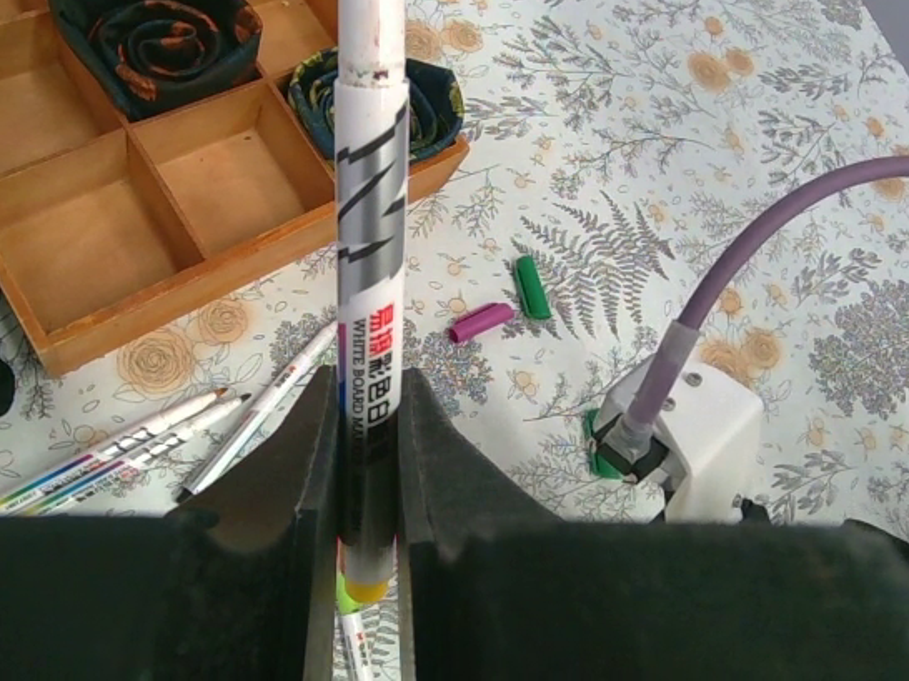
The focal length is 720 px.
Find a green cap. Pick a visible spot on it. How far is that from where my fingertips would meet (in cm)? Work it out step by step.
Where the fingertips would meet: at (370, 382), depth: about 14.9 cm
Green cap: at (528, 282), depth: about 45.4 cm
Forward = object depth - fingertip depth = 45.4 - 14.9 = 30.5 cm
Right of the fingertips: about 9.5 cm
Down from the fingertips: about -2.3 cm
Total distance = sqrt(forward^2 + right^2 + down^2) = sqrt(30.5^2 + 9.5^2 + (-2.3)^2) = 32.0 cm
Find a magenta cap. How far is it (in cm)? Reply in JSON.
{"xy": [490, 315], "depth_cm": 43.5}
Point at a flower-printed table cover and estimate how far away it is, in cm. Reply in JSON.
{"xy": [636, 10], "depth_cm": 59.7}
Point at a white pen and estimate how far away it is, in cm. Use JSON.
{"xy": [253, 413], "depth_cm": 38.0}
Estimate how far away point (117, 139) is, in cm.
37.1
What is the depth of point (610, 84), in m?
0.555
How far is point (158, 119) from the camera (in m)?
0.377
